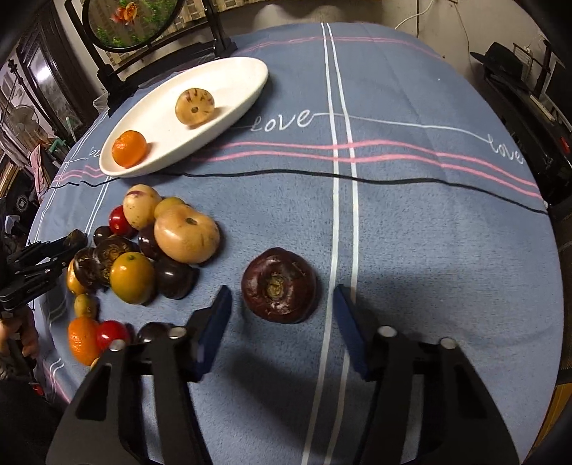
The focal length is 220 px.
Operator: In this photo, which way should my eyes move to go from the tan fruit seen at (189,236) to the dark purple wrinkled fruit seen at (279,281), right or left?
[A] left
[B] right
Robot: B
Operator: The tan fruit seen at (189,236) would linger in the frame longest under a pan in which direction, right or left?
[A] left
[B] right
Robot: A
